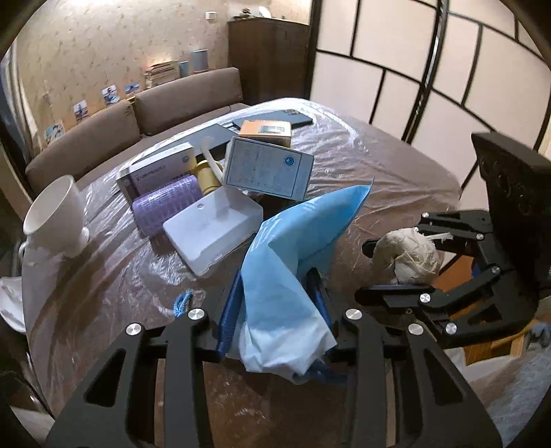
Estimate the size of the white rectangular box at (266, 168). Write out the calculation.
True span ≈ 7.2 cm
Edges: (225, 159), (309, 178)
Span in pixels = sqrt((309 - 225)^2 + (178 - 159)^2) = 86 px
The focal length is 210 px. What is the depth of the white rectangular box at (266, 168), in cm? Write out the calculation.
Depth = focal length * true span / span in pixels = 210 * 7.2 / 86 = 17.6 cm
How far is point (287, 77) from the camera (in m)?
1.723
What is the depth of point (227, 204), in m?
0.186
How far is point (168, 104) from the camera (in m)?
1.248
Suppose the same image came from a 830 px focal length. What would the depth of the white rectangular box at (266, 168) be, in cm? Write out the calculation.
Depth = focal length * true span / span in pixels = 830 * 7.2 / 86 = 69.5 cm
